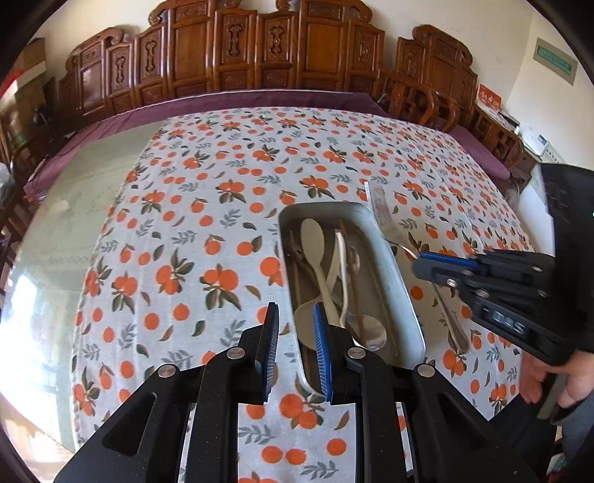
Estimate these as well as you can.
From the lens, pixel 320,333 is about ten centimetres away.
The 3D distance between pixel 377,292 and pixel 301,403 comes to sixteen centimetres.
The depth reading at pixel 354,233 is thirty-two centimetres.
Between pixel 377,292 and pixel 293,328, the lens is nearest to pixel 293,328.
